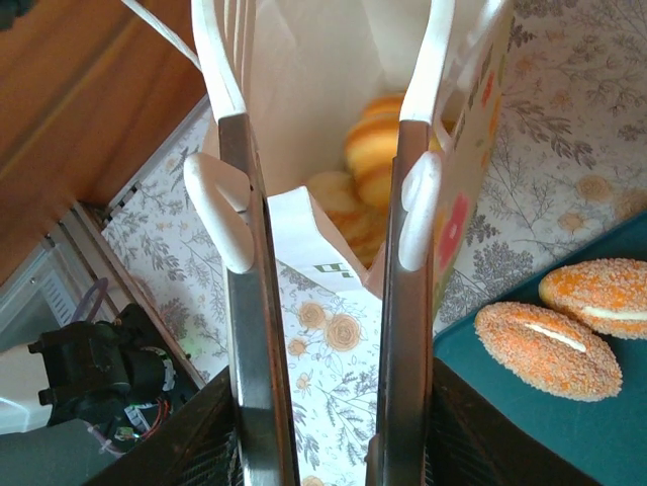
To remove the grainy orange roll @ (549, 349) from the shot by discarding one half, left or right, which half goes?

right

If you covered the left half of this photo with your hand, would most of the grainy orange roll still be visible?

yes

